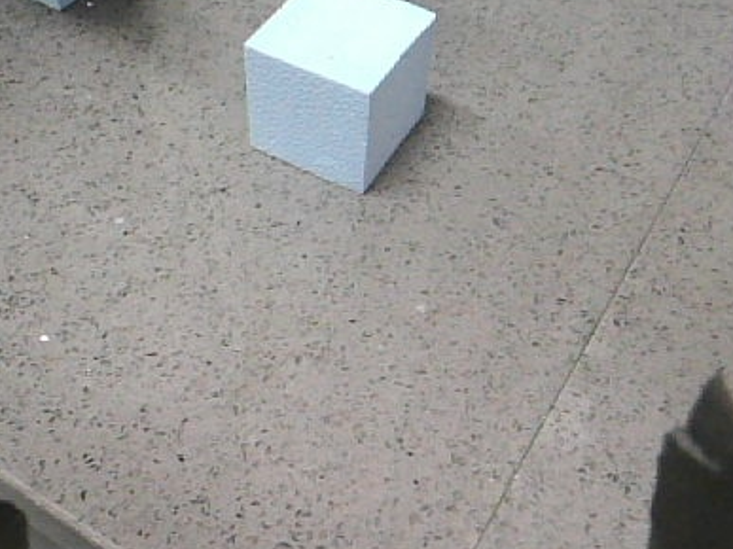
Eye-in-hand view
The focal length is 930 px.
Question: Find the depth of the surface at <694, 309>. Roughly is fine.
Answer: 38 cm.

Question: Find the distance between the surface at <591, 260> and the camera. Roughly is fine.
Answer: 39 cm.

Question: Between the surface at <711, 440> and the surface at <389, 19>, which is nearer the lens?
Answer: The surface at <711, 440>.

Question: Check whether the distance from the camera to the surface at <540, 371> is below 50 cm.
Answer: Yep.

